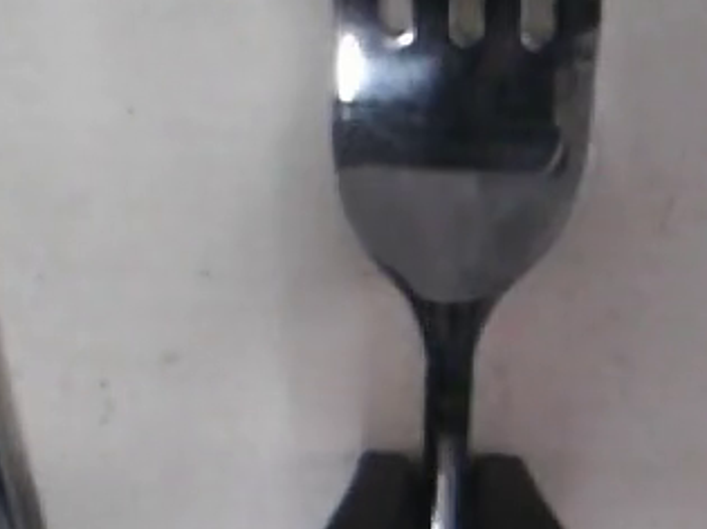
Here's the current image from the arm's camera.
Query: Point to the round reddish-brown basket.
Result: not found
Query: Can you see the fork? Answer yes or no.
Result: yes
